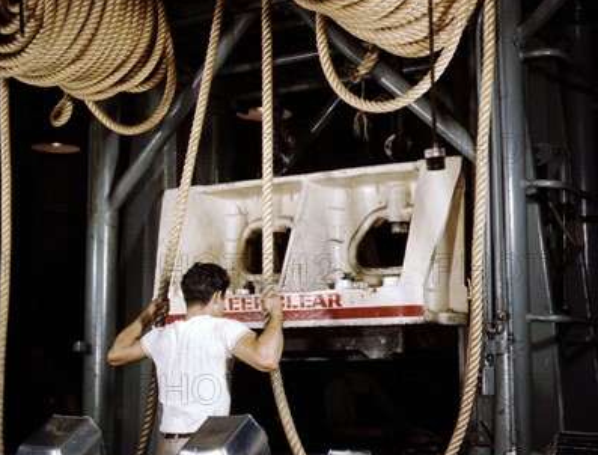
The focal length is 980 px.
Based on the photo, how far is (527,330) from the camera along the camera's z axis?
186 inches

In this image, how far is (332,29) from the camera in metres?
5.47

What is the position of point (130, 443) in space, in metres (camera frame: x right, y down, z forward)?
(-1.07, 1.37, 6.18)

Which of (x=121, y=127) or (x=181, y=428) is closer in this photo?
(x=181, y=428)

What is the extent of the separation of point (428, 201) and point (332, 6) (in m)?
1.09

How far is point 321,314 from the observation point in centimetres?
508

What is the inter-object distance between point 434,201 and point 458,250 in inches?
11.9

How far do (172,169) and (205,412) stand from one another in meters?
2.28

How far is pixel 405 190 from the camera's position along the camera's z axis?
5.24m

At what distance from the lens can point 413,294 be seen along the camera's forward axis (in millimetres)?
4843

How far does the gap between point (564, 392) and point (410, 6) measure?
2.49 metres

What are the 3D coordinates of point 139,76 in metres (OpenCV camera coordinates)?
(-0.95, -0.90, 5.80)

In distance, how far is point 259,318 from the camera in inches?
212

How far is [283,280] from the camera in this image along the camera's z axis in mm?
5373

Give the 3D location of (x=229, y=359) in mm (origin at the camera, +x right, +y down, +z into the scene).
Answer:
(-333, 634, 4702)

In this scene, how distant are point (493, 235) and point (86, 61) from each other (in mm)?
2440

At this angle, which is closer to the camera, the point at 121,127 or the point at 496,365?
the point at 496,365

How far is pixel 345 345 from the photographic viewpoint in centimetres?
516

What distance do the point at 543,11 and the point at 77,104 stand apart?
5855 mm

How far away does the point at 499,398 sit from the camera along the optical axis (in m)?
4.69
